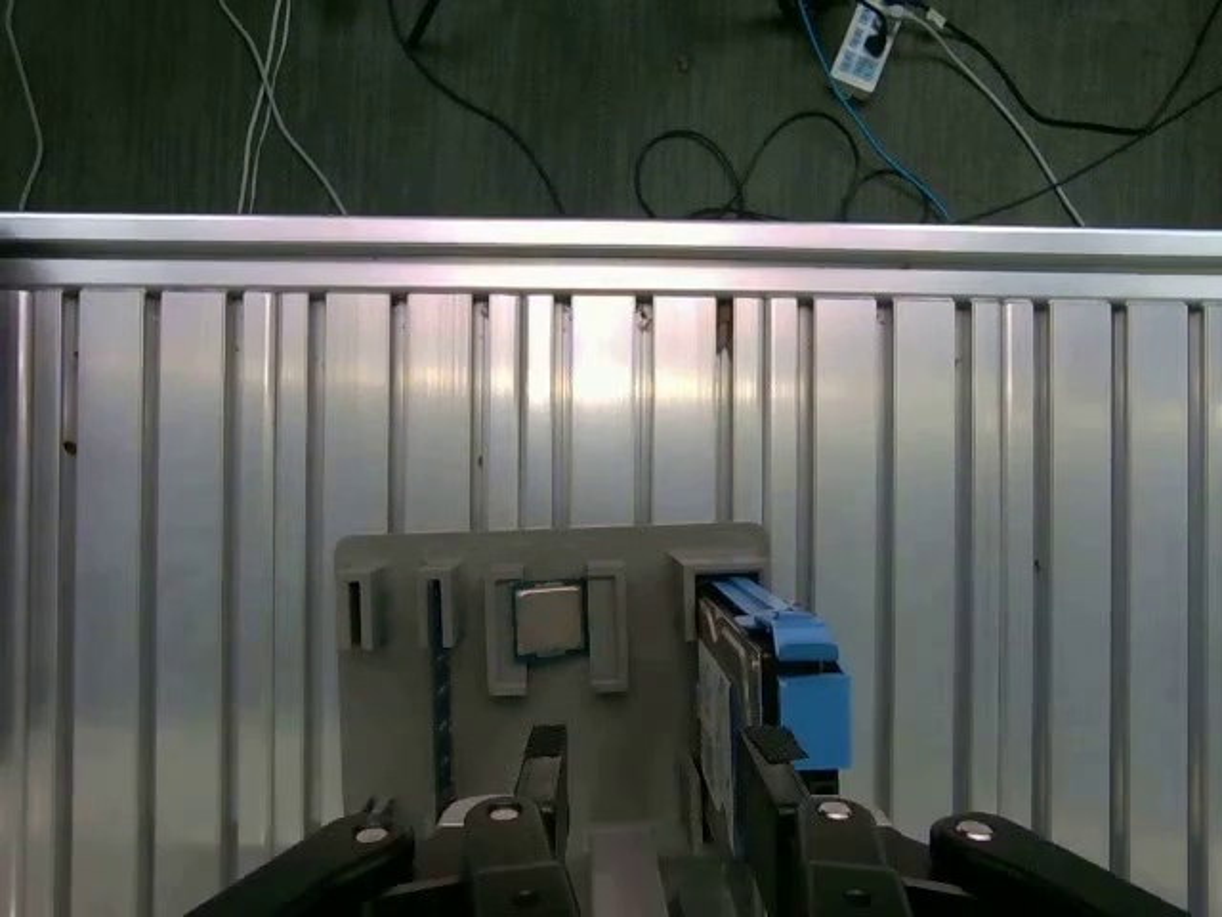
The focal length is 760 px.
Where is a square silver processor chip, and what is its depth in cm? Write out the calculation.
Position in the image: (548, 610)
Opposite edges: (547, 583), (551, 656)
Size in pixels = sqrt((551 - 547)**2 + (656 - 583)**2) = 73 px
Real size ~ 3.4 cm
Distance = focal length * real size / size in pixels = 760 * 3.4 / 73 = 35.4 cm
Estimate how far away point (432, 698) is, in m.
0.334
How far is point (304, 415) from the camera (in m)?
0.368
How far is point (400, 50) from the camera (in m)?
1.214
